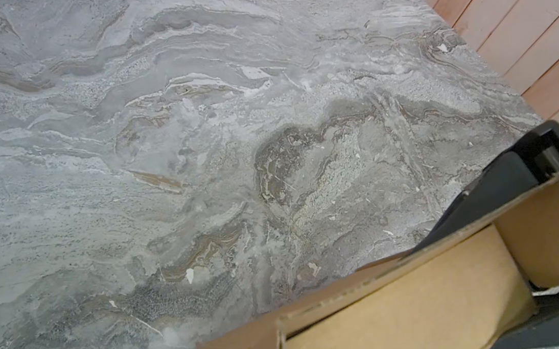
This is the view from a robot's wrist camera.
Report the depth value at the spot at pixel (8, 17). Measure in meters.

0.397 m.

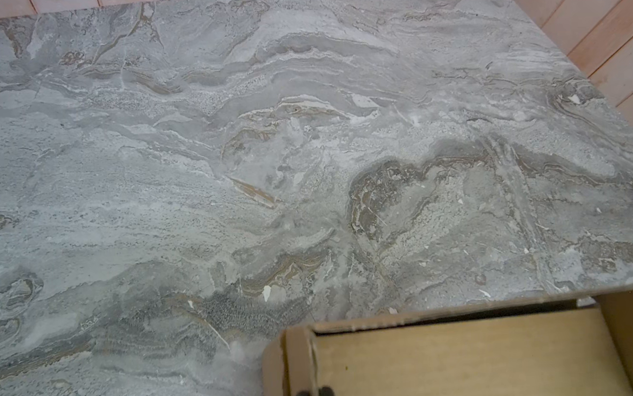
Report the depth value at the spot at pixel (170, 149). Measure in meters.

0.318 m.

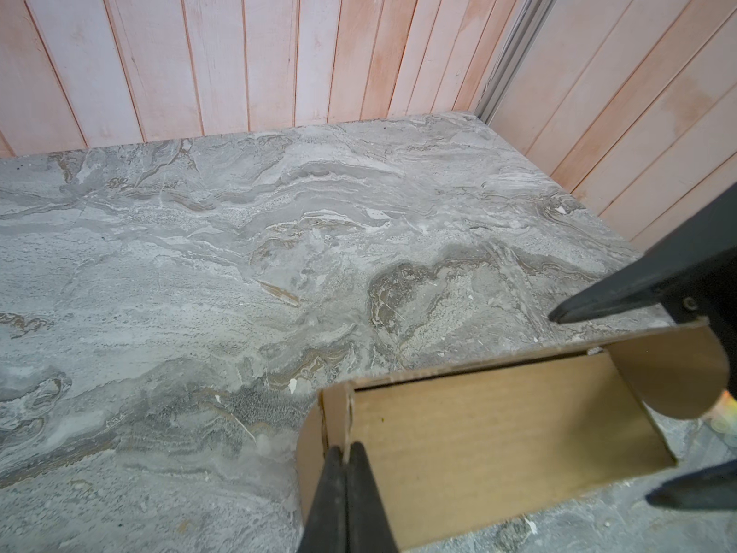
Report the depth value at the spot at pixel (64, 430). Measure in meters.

0.204 m.

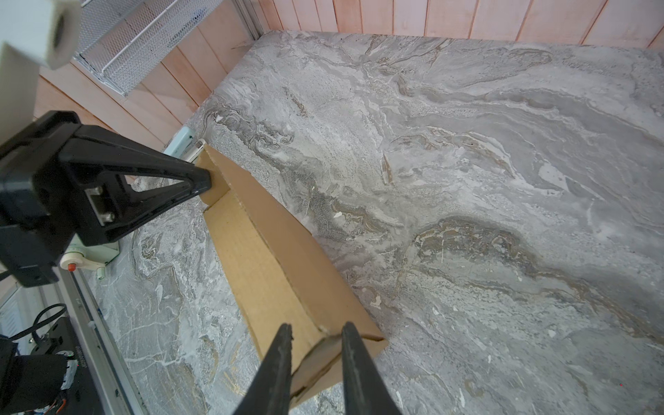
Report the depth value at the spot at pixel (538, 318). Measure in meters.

0.219 m.

